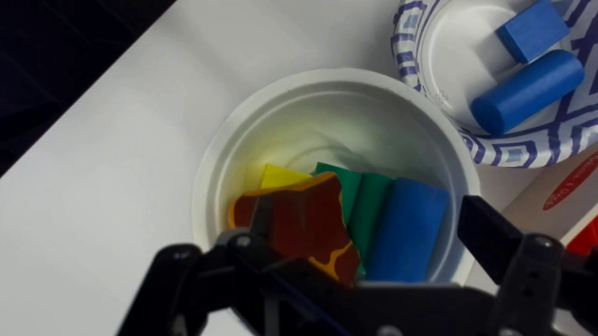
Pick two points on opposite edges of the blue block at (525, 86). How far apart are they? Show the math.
True size ≈ 2.9 cm
Edge pixels: (517, 73), (540, 110)
Apparent size = sqrt((540 - 517)^2 + (110 - 73)^2) = 44 px
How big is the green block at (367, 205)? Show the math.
True size ≈ 4.9 cm
Edge pixels: (354, 245), (379, 174)
Apparent size = sqrt((379 - 354)^2 + (245 - 174)^2) = 75 px
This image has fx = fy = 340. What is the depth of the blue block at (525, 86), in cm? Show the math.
Distance from the camera = focal length * true size / apparent size = 340 * 2.9 / 44 = 22.4 cm
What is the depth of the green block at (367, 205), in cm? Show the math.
Distance from the camera = focal length * true size / apparent size = 340 * 4.9 / 75 = 22.2 cm
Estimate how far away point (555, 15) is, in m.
0.23
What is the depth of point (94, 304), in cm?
23.6
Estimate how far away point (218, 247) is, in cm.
11.9
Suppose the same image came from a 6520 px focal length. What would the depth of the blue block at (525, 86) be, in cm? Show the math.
Distance from the camera = focal length * true size / apparent size = 6520 * 2.9 / 44 = 429.7 cm
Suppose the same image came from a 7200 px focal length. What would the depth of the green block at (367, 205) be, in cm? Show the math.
Distance from the camera = focal length * true size / apparent size = 7200 * 4.9 / 75 = 470.4 cm
